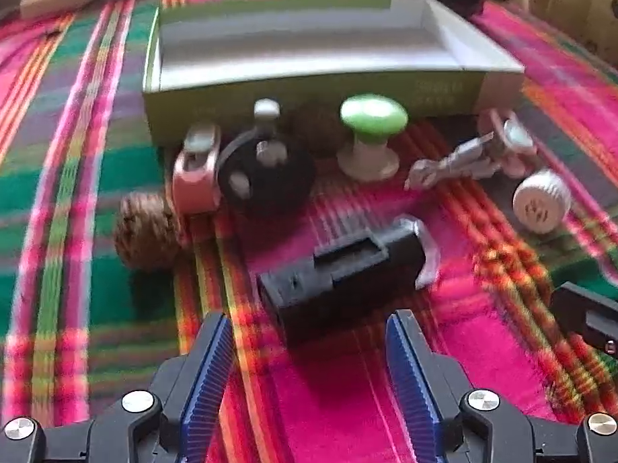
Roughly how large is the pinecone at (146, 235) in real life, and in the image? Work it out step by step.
Actual size ≈ 3.2 cm
Endpoints: (139, 192), (153, 272)
Size in the image = √((153 − 139)² + (272 − 192)²) = 81 px
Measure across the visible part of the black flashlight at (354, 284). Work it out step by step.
Actual size ≈ 3.0 cm
Endpoints: (334, 241), (367, 313)
Size in the image = √((367 − 334)² + (313 − 241)²) = 79 px
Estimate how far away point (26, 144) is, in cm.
22.1
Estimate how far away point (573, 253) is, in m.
0.178
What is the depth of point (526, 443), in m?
0.060
